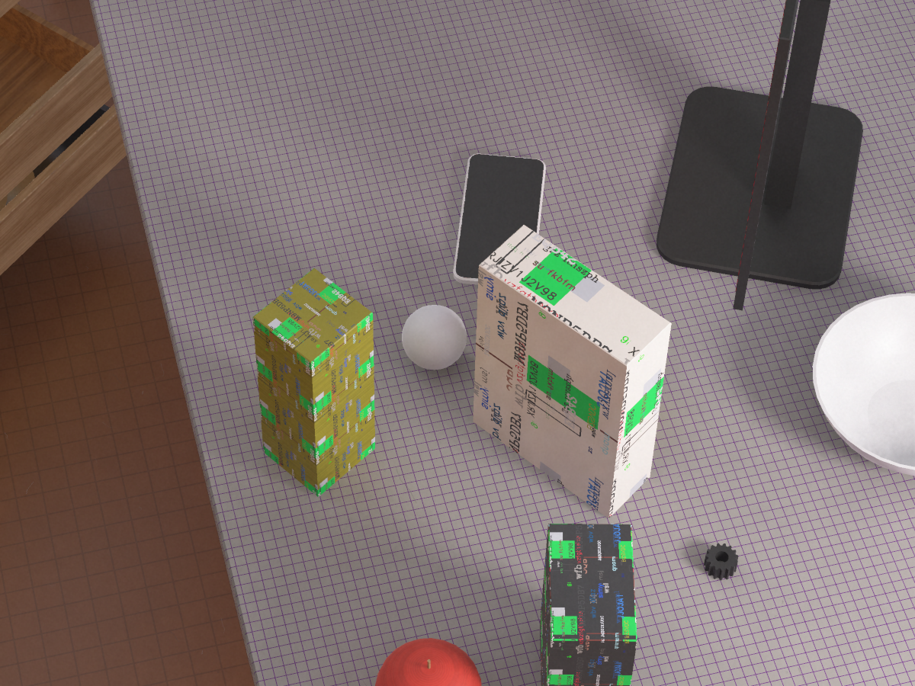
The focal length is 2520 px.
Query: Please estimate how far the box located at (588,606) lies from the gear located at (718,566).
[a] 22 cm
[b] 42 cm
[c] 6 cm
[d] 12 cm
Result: [a] 22 cm
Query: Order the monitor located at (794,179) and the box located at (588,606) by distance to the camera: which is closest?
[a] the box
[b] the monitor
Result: [a] the box
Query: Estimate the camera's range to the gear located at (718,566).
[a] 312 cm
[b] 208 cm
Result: [b] 208 cm
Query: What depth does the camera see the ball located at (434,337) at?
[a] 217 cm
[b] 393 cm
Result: [a] 217 cm
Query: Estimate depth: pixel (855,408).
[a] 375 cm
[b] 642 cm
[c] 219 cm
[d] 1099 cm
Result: [c] 219 cm
